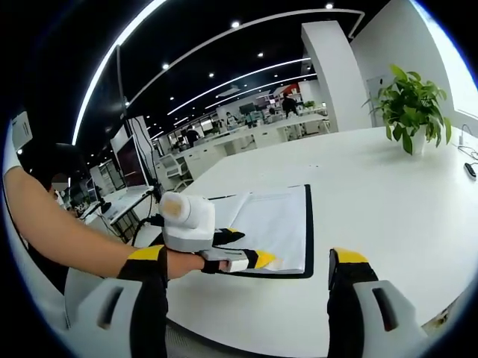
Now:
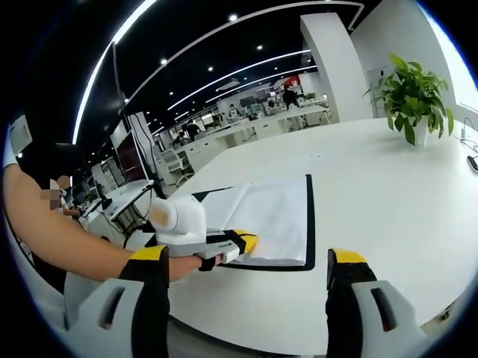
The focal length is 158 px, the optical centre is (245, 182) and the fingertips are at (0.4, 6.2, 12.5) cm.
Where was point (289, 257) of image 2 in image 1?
[289, 266]
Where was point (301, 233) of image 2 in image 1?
[300, 243]
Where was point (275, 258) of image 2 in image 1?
[276, 266]
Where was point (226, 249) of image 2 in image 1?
[233, 257]
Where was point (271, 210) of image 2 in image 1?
[271, 220]
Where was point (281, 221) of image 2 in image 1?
[281, 230]
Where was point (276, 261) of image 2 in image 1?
[276, 269]
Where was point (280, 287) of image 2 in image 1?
[280, 294]
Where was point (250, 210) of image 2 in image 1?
[250, 219]
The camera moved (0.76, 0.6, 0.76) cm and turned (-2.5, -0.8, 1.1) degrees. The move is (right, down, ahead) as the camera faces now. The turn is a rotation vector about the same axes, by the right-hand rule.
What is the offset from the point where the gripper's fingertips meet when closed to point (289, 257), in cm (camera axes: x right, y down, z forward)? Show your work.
Same point in image 1: (289, 266)
Lens distortion: too large to triangulate
Depth by eye ≈ 22.4 cm
Right of the camera ≈ 7.1 cm
Down from the camera ≈ 12.1 cm
From the fingertips = (right, down, depth) − fingertips = (7.1, 12.1, 22.4) − (0.4, 6.2, 12.5) = (6.7, 5.9, 9.9) cm
Is that point where the fingertips would close? no
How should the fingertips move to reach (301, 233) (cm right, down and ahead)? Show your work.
Same point in image 1: (300, 243)
Lens distortion: small
Corrected for the turn = (300, 243) rotated by (2.5, 0.8, -1.1) degrees = (303, 234)
Shift in x = 303 − 301 = 2 px, too small to triangulate
Depth by eye ≈ 26.2 cm
Right of the camera ≈ 10.1 cm
Down from the camera ≈ 9.3 cm
From the fingertips = (right, down, depth) − fingertips = (10.1, 9.3, 26.2) − (0.4, 6.2, 12.5) = (9.7, 3.1, 13.7) cm
Is that point where the fingertips would close? no
